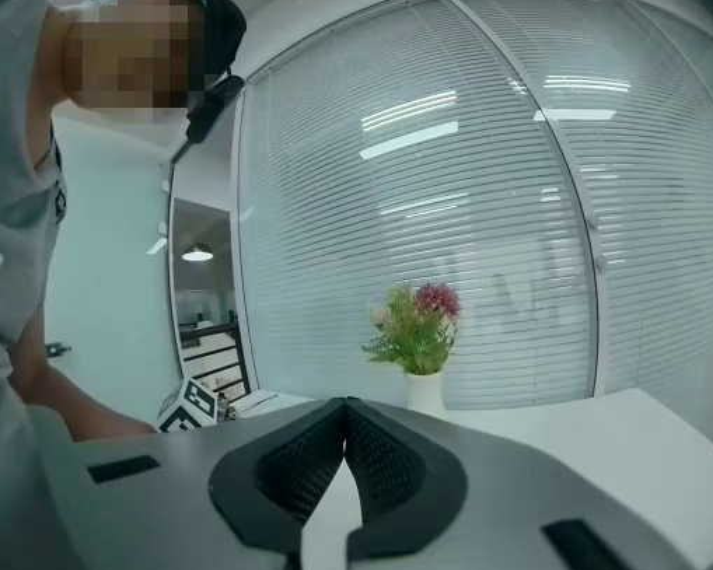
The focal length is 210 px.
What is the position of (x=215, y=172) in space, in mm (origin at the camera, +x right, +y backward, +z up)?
(-1116, -1383, 902)

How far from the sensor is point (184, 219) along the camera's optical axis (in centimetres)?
141.1

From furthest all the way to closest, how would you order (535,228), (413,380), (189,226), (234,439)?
(189,226)
(535,228)
(413,380)
(234,439)

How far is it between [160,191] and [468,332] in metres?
1.969

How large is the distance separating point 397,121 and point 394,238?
365 millimetres

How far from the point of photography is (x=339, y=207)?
61.1 cm

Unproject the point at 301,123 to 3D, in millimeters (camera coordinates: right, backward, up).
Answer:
(-200, -673, 606)

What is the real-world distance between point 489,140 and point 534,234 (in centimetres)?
26.3

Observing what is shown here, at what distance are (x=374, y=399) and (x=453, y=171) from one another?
654mm

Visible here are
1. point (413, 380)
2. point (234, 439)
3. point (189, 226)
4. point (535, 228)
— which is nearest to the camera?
point (234, 439)

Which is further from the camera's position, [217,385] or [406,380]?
[217,385]

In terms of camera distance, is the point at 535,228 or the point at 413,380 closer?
the point at 413,380

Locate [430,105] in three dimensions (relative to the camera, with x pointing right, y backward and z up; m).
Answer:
(0.217, -0.493, 0.519)

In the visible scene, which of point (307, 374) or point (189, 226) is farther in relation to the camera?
point (189, 226)

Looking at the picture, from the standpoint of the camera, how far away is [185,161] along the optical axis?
46.03 inches

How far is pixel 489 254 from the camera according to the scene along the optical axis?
1.489 ft

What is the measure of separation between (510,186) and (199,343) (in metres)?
2.197

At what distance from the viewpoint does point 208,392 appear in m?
0.256

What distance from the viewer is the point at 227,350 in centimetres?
175.7

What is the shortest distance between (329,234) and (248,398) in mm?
622

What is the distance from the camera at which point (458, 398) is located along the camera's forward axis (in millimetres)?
474

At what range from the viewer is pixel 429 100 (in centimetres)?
49.3

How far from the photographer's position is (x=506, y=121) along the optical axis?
41.1 cm
